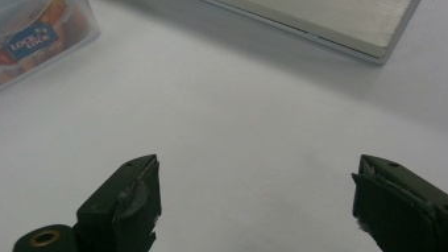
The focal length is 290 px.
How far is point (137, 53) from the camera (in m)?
0.236
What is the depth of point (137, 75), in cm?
22.3
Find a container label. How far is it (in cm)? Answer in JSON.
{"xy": [36, 37], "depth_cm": 21.4}
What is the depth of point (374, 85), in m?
0.211
